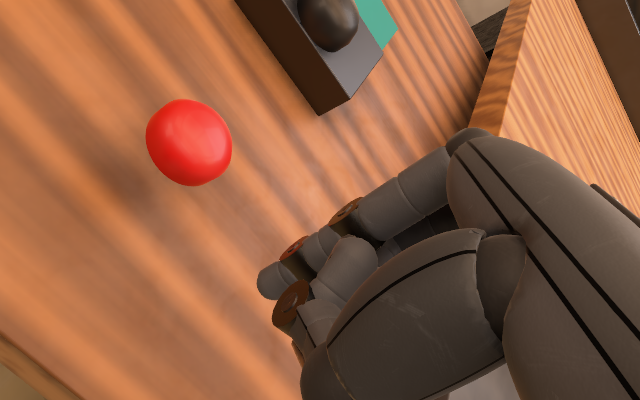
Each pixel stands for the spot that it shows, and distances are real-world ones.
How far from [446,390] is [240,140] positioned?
0.297 metres

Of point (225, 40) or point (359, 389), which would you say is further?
point (225, 40)

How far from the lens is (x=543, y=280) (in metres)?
0.069

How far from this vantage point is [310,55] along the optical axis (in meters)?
0.398

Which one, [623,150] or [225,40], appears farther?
[623,150]

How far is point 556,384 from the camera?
61 millimetres

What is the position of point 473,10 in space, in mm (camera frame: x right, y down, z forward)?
(963, -1188, 2978)

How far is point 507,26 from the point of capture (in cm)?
83.5

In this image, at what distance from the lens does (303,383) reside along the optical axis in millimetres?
95

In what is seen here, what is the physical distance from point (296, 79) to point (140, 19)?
141mm

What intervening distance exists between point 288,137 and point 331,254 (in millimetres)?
282

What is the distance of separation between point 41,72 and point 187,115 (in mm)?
88

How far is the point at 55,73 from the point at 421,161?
23.5cm

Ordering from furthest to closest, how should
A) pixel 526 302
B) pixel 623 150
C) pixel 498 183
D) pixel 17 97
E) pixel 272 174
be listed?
pixel 623 150 > pixel 272 174 > pixel 17 97 > pixel 498 183 > pixel 526 302

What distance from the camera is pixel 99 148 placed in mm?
275

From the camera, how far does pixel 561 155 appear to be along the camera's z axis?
71.5 cm

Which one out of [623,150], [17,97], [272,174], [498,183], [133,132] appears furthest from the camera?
[623,150]

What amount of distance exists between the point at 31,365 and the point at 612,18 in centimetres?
148.5

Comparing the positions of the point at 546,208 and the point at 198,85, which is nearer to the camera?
the point at 546,208

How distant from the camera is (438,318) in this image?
77mm

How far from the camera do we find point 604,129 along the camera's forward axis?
1.048 m

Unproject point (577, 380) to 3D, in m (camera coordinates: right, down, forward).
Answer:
(0.032, 0.022, 0.059)

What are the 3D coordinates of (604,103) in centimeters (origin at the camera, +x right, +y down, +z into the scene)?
(68.8, -23.3, 114.8)
